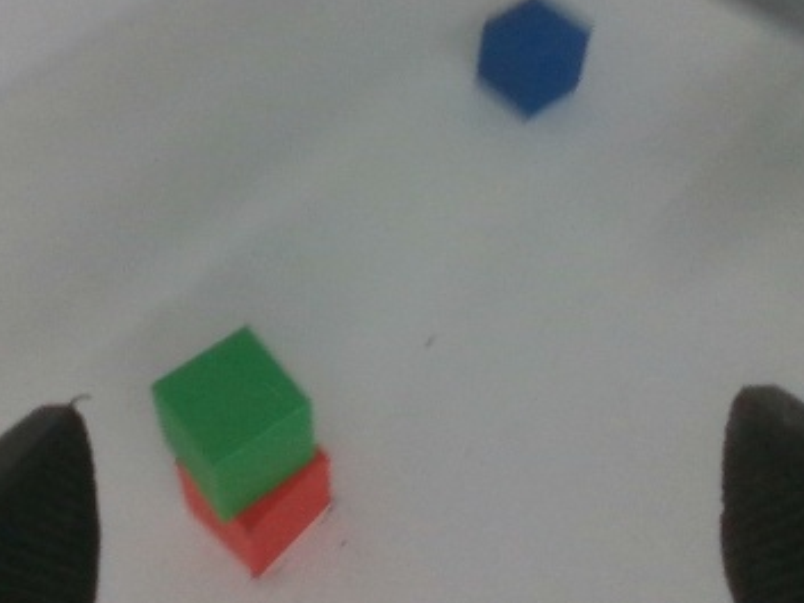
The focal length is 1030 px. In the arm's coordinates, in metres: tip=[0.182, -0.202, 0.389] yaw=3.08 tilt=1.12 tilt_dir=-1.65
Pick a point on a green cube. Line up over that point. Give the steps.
Green cube: at (233, 410)
Going straight down, the gripper lands: below the image
Offset right in the image ≈ -0.061 m
Offset up in the image ≈ 0.174 m
Image right, in the arm's axes = (cos(yaw), sin(yaw)) = (cos(3.08), sin(3.08)) = (-0.998, 0.062)
Image up, in the arm's axes = (-sin(yaw), cos(yaw)) = (-0.062, -0.998)
Move = offset right × image right + offset up × image up = -0.061 × (-0.998, 0.062) + 0.174 × (-0.062, -0.998) = (0.050, -0.177) m
New position = tip + move = (0.182, -0.202) + (0.050, -0.177) = (0.232, -0.379) m
Distance to move = √(0.050² + (-0.177)²) = 0.184 m
Lined up already (within 0.02 m)? 0.184 ≥ 0.02, so no
